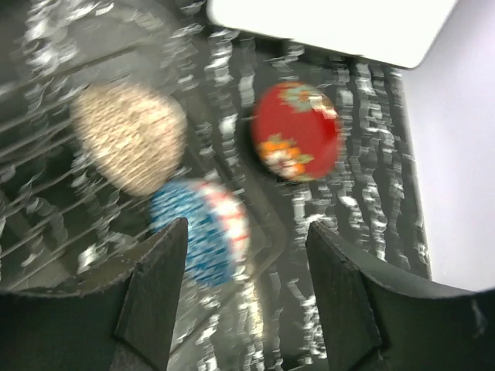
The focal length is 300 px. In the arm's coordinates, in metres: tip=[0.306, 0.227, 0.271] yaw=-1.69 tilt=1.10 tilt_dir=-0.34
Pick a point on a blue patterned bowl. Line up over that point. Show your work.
Blue patterned bowl: at (200, 227)
Where the gripper would land: (171, 239)
Offset right in the image ≈ 0.011 m
Offset up in the image ≈ 0.008 m
Image right, in the arm's axes = (cos(yaw), sin(yaw)) = (cos(-1.69), sin(-1.69)) = (-0.119, -0.993)
Image up, in the arm's axes = (-sin(yaw), cos(yaw)) = (0.993, -0.119)
Move = offset right × image right + offset up × image up = 0.011 × (-0.119, -0.993) + 0.008 × (0.993, -0.119) = (0.007, -0.012) m
Target = tip + move = (0.306, 0.227) + (0.007, -0.012) = (0.313, 0.215) m
Length of the move = √(0.007² + (-0.012)²) = 0.014 m
Lined up already (within 0.02 m)? 0.014 < 0.02, so yes
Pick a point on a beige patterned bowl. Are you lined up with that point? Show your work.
Beige patterned bowl: at (128, 147)
Where the gripper would land: (171, 239)
Offset right in the image ≈ -0.058 m
Offset up in the image ≈ 0.093 m
Image right, in the arm's axes = (cos(yaw), sin(yaw)) = (cos(-1.69), sin(-1.69)) = (-0.119, -0.993)
Image up, in the arm's axes = (-sin(yaw), cos(yaw)) = (0.993, -0.119)
Move = offset right × image right + offset up × image up = -0.058 × (-0.119, -0.993) + 0.093 × (0.993, -0.119) = (0.099, 0.047) m
Target = tip + move = (0.306, 0.227) + (0.099, 0.047) = (0.405, 0.274) m
Length of the move = √(0.099² + 0.047²) = 0.110 m
Lined up (within 0.02 m)? 0.110 ≥ 0.02, so no
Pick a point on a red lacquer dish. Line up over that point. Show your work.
Red lacquer dish: at (298, 131)
Where the gripper would land: (171, 239)
Offset right in the image ≈ 0.189 m
Offset up in the image ≈ 0.169 m
Image right, in the arm's axes = (cos(yaw), sin(yaw)) = (cos(-1.69), sin(-1.69)) = (-0.119, -0.993)
Image up, in the arm's axes = (-sin(yaw), cos(yaw)) = (0.993, -0.119)
Move = offset right × image right + offset up × image up = 0.189 × (-0.119, -0.993) + 0.169 × (0.993, -0.119) = (0.145, -0.208) m
Target = tip + move = (0.306, 0.227) + (0.145, -0.208) = (0.451, 0.019) m
Length of the move = √(0.145² + (-0.208)²) = 0.254 m
Lined up already (within 0.02 m)? 0.254 ≥ 0.02, so no
